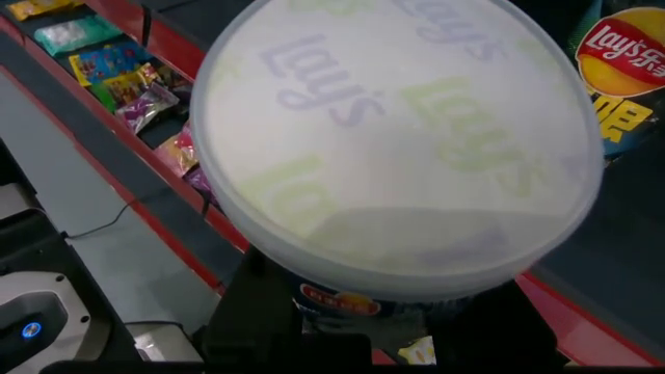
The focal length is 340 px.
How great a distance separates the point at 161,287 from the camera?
113.2cm

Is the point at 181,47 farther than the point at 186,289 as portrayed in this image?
No

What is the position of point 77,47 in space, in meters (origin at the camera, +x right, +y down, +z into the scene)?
(-0.744, -0.411, 1.003)

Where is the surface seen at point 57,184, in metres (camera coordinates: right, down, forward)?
(-1.043, -0.011, 1.305)

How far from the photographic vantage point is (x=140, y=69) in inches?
37.88

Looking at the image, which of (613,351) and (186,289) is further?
(186,289)

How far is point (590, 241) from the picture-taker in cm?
28.4

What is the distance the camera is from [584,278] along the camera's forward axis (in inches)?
10.26

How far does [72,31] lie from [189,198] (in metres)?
0.695

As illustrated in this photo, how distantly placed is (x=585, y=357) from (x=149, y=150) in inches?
34.87

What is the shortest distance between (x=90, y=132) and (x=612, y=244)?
1632mm

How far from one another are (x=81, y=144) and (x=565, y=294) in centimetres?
160.9

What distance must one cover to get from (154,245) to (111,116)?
1.660 ft

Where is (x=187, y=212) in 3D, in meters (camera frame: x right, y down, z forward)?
(-0.495, 0.087, 1.182)

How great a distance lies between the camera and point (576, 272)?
262 millimetres

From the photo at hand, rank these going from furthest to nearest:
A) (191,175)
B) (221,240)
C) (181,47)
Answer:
(221,240) → (191,175) → (181,47)

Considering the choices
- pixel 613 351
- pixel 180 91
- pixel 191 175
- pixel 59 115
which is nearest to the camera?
pixel 613 351

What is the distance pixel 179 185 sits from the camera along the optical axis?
0.799 meters

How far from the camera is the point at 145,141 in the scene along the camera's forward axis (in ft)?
2.780

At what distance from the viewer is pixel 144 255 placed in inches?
46.58

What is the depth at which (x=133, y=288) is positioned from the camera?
112.4 cm

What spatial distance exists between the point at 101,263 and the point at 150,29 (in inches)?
40.36

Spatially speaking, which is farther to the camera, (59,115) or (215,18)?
(59,115)
